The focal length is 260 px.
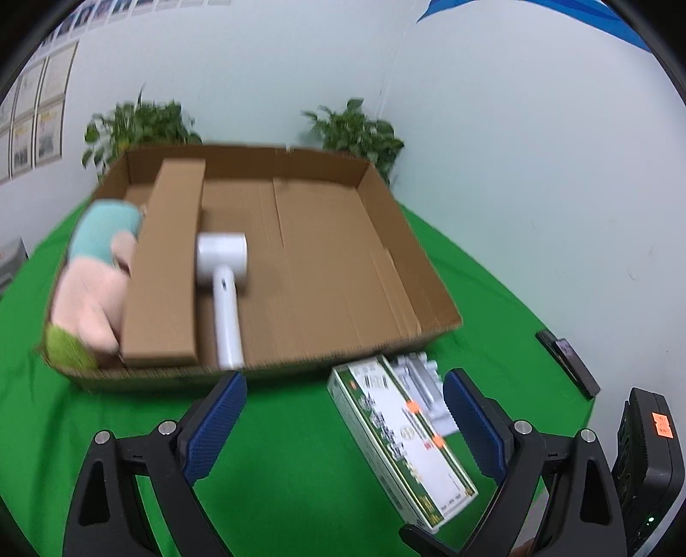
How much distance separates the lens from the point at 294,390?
0.886 feet

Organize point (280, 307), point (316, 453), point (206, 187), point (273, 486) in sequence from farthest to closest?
point (206, 187), point (280, 307), point (316, 453), point (273, 486)

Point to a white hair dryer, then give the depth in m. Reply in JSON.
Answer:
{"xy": [223, 278], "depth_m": 0.275}

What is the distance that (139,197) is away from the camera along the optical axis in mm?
320

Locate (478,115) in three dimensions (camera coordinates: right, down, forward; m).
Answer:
(0.446, -0.585, 0.633)

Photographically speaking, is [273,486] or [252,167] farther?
[252,167]

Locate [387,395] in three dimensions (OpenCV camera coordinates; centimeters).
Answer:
(4.5, 9.5, 24.3)

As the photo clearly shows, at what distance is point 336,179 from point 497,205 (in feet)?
1.646

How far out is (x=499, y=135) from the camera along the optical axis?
0.591m

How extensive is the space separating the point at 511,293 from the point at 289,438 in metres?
0.701

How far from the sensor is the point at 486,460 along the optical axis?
0.216 feet

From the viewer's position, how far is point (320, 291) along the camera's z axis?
35.7 cm

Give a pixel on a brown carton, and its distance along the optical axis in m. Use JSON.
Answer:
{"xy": [166, 265], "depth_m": 0.215}

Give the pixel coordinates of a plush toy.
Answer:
(94,278)

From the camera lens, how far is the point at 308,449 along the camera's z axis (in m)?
0.223

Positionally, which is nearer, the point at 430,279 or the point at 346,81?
the point at 430,279

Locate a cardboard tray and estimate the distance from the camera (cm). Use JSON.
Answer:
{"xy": [411, 256], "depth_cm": 40.5}

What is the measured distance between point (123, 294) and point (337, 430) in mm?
242

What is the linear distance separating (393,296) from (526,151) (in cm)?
61.3

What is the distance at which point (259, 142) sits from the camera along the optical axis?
40.30 inches

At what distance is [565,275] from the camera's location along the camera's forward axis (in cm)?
50.5
